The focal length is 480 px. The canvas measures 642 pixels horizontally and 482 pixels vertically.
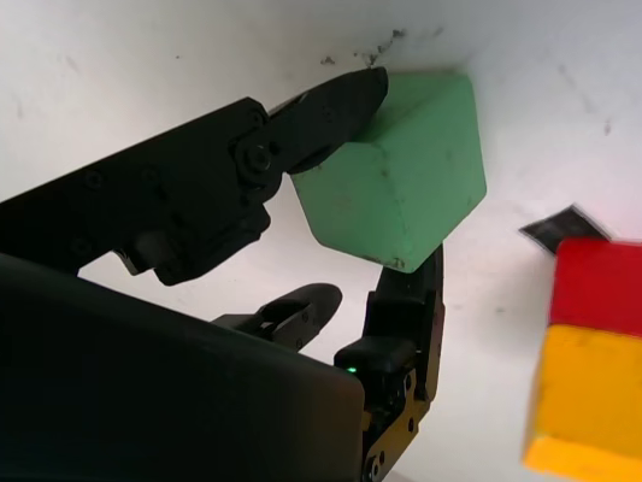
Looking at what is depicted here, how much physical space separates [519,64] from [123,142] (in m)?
0.231

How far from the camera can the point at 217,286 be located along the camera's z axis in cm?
43.1

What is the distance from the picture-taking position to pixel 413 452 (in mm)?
666

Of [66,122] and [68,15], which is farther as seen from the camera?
[66,122]

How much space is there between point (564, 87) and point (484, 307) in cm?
16.2

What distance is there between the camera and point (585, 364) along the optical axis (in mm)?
179

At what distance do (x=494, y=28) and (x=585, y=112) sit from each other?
0.046m

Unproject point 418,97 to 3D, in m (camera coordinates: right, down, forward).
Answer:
(0.030, -0.045, 0.149)

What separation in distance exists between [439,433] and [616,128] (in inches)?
18.27

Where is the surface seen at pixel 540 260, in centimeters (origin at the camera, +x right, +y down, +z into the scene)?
(11.2, 1.0, 24.1)

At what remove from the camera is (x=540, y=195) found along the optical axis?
207 millimetres

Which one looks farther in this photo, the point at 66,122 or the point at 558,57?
the point at 66,122

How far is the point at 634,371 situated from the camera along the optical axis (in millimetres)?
173

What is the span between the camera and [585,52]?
0.154 metres

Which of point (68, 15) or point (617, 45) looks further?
point (68, 15)

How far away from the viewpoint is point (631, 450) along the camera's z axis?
0.157 m

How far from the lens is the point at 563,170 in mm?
192
